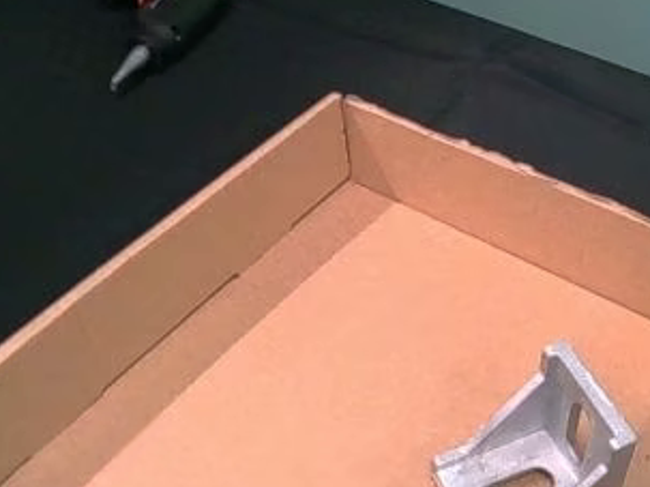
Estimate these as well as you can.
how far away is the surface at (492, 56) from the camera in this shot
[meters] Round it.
~0.40 m

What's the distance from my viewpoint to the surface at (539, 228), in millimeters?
~288 mm

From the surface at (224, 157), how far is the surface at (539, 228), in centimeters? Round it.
~14 cm

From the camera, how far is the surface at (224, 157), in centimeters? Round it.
~36 cm

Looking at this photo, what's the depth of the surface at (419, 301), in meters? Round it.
~0.29 m

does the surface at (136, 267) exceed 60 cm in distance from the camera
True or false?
false

